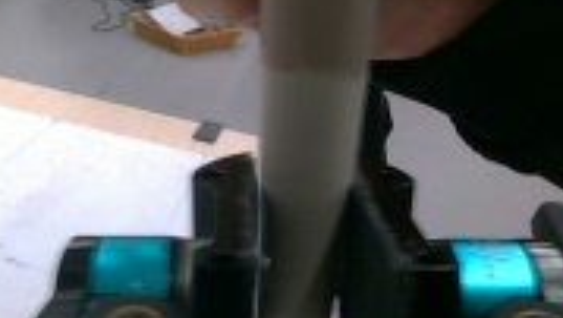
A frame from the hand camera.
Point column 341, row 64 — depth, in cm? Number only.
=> 8.5
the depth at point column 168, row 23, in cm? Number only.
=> 282.6
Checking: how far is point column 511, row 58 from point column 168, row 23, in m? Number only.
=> 2.707
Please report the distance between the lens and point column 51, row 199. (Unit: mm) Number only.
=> 441
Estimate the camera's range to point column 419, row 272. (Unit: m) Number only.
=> 0.076
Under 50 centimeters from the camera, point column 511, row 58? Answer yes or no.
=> Yes
